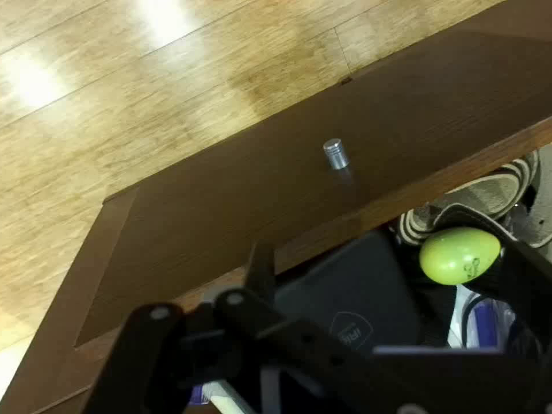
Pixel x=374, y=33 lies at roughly 37.9 cm from the camera.
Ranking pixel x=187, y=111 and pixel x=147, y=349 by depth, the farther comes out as pixel x=187, y=111.
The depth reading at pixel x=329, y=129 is 31.5 cm.
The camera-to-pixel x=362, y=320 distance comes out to 27.5 cm.
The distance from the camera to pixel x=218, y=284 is 22.1 cm.
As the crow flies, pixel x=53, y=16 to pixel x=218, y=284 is 26.7 cm.
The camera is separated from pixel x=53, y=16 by 34.4 cm.
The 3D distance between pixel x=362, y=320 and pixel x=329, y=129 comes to 14.0 cm.
